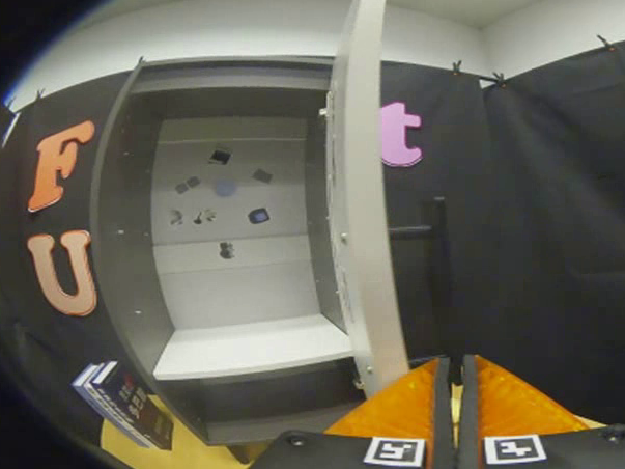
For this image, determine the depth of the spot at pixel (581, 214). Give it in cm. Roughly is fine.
Approx. 80 centimetres.
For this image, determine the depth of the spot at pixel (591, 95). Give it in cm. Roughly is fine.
Approx. 74 centimetres.
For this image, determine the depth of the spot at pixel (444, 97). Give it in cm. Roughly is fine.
Approx. 112 centimetres.
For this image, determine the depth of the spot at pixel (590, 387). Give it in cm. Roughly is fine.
Approx. 74 centimetres.
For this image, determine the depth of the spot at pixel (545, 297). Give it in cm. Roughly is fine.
Approx. 93 centimetres.
